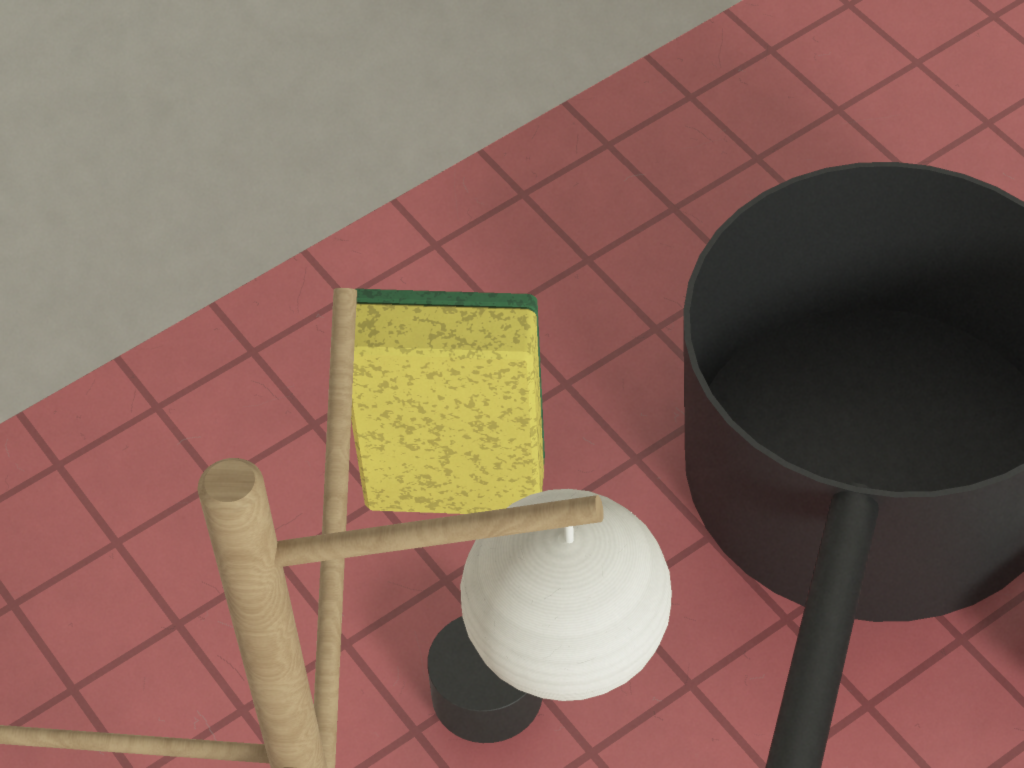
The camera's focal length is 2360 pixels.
Question: How much extra depth does the cylinder seen at (474, 691) have over the ball seen at (568, 602)?
Answer: The gap is 49.5 cm.

Question: How much extra depth does the pot seen at (869, 389) have over the sponge seen at (447, 400)?
Answer: The gap is 39.1 cm.

Question: How much extra depth does point (603, 405) have over point (840, 671)?
Answer: The gap is 24.0 cm.

Question: How much extra depth does point (974, 361) have over point (528, 488)?
Answer: The gap is 35.6 cm.

Question: how far away is the pot seen at (869, 389) from the cylinder seen at (474, 691)
Answer: About 27.9 cm apart.

Question: Estimate the distance that separates the sponge seen at (447, 400) and point (840, 671).
Answer: It's about 25.2 cm.

Question: How far does point (852, 713) sit from the ball seen at (568, 602)?
Answer: I'd say 54.7 cm.

